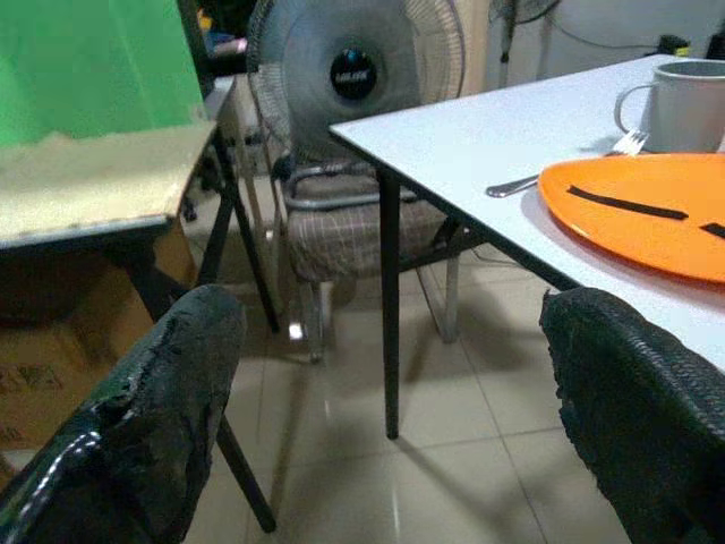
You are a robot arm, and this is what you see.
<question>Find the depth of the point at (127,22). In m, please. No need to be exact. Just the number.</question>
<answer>0.65</answer>
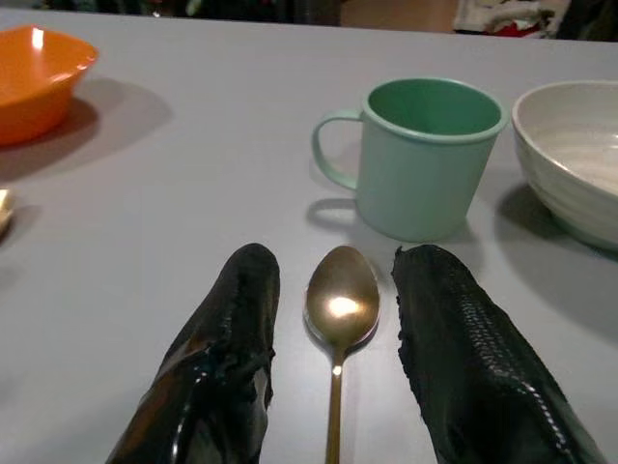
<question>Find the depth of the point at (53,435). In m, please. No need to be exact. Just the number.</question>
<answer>0.18</answer>
